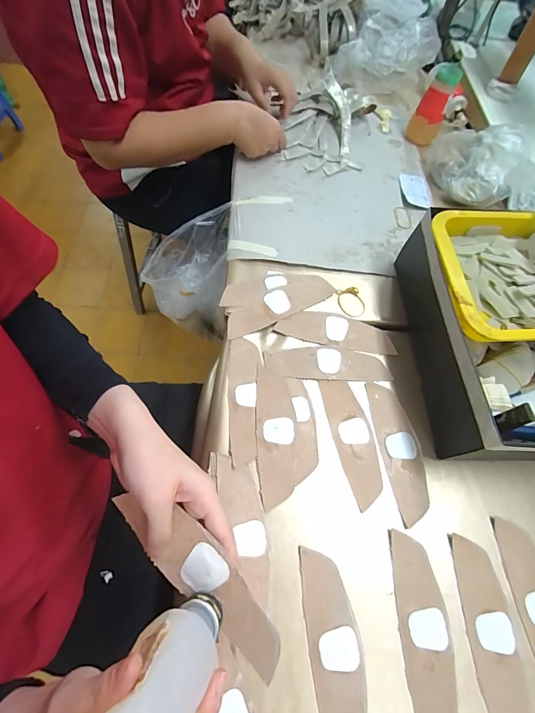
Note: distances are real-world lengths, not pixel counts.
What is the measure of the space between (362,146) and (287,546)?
0.730 meters

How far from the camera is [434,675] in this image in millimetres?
319

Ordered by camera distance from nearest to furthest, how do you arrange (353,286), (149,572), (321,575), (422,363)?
(321,575) < (149,572) < (422,363) < (353,286)

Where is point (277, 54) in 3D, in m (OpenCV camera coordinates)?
(0.023, -0.736, 0.790)

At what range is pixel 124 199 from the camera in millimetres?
748

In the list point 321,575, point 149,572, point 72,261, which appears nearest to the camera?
point 321,575

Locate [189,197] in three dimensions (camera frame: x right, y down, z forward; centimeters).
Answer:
(-17.0, -34.7, 71.1)

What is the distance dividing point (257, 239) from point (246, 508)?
408 millimetres

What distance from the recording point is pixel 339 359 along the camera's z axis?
463mm

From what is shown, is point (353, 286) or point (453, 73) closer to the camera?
point (353, 286)

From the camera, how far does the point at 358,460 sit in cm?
40.7

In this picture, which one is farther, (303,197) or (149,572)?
(303,197)

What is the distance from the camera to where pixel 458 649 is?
1.090 feet

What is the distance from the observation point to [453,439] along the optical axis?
16.29 inches

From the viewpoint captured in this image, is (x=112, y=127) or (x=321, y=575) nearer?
(x=321, y=575)

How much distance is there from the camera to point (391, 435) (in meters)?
0.425

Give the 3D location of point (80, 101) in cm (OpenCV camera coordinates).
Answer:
(-28.0, -38.2, 48.7)

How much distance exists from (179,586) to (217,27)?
0.932m

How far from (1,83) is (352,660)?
7.953 feet

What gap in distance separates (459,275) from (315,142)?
437mm

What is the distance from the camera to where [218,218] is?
608 millimetres

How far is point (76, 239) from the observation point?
1400 millimetres

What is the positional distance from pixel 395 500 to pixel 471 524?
90 millimetres
